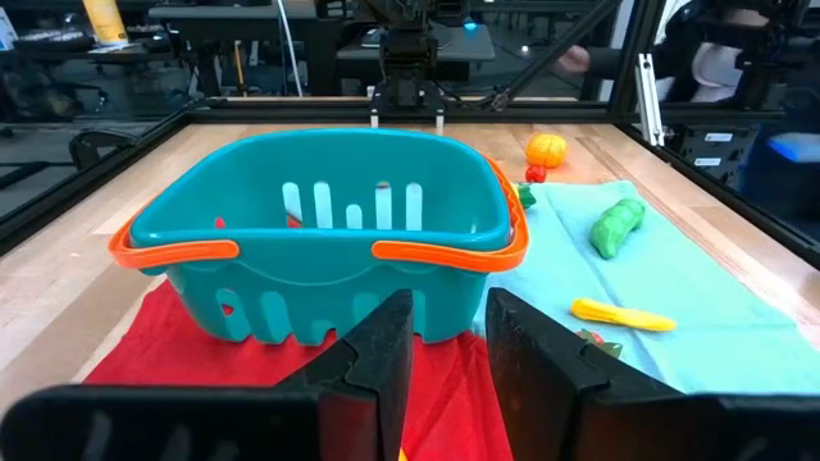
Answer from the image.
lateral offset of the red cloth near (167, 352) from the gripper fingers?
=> 170 millimetres to the left
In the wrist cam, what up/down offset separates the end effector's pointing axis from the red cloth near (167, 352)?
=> 106 millimetres down
